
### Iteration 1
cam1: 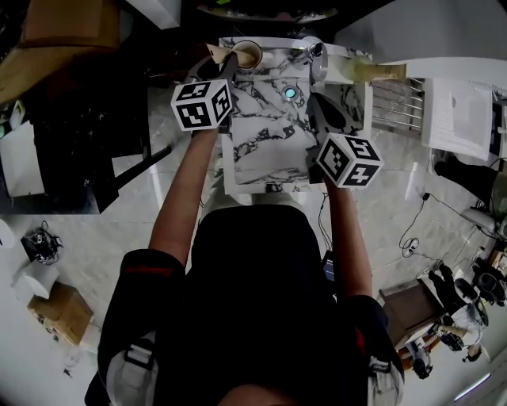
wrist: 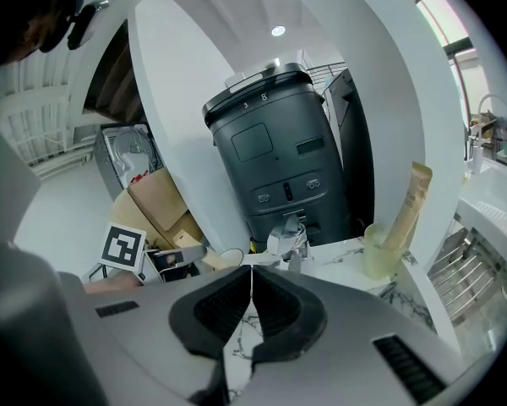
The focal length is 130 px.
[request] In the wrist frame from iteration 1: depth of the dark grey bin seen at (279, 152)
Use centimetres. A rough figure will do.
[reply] 49 centimetres

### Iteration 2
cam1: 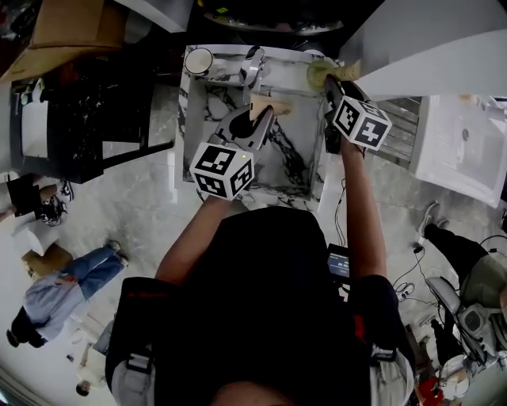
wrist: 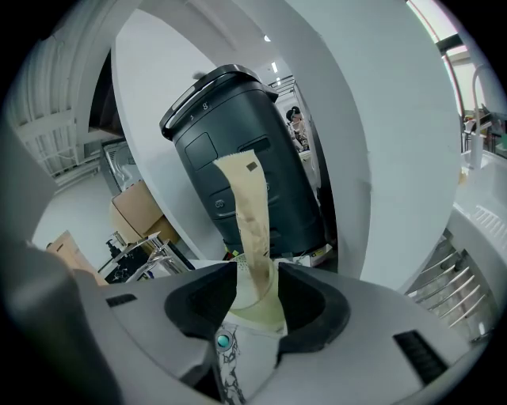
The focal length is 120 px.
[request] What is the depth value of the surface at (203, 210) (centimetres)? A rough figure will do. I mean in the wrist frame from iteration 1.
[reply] 63 centimetres
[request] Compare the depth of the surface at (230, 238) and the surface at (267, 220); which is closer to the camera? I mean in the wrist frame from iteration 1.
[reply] the surface at (267, 220)
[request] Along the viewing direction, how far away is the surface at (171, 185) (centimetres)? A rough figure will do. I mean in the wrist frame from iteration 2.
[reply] 64 centimetres
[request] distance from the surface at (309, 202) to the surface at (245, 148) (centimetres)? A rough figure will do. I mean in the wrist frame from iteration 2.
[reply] 36 centimetres
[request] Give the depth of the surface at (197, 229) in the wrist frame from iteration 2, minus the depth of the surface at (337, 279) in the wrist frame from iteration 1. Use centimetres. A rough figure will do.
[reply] 53 centimetres
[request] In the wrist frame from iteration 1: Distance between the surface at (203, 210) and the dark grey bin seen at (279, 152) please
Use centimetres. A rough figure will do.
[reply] 46 centimetres
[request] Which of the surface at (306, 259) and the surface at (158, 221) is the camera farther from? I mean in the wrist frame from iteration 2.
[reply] the surface at (158, 221)
